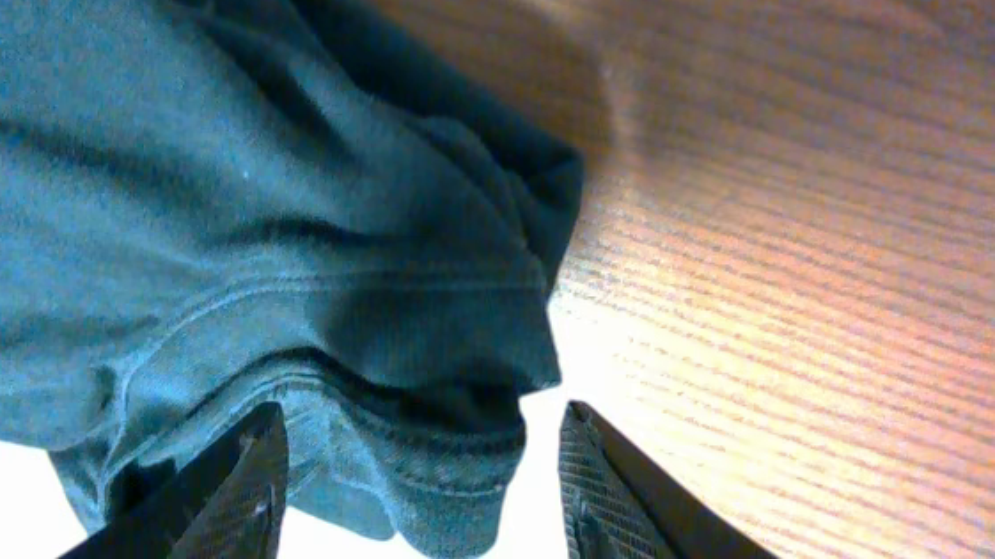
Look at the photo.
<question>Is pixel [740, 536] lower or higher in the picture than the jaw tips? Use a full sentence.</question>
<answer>In the picture, pixel [740, 536] appears lower than the jaw tips.</answer>
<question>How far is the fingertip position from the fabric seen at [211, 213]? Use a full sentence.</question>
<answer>Measured from the fingertips, the fabric seen at [211, 213] is 62 mm away.</answer>
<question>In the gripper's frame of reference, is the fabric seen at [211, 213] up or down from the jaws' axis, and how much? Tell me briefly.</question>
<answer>Move 27 mm up.</answer>
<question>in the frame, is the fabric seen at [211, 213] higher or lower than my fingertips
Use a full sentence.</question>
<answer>The fabric seen at [211, 213] is higher in the frame.</answer>
